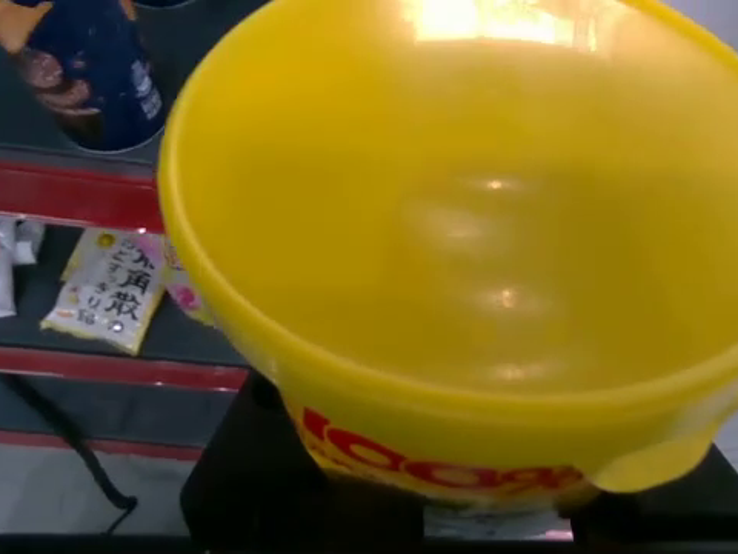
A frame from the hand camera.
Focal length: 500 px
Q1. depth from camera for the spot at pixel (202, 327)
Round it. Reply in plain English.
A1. Approximately 73 centimeters.

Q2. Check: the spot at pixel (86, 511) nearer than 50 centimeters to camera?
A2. no

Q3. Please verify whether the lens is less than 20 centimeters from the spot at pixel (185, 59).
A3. no

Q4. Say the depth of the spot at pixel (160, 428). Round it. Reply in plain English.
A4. 106 centimeters, roughly.

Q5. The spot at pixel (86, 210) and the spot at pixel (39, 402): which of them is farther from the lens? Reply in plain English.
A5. The spot at pixel (39, 402) is further away.

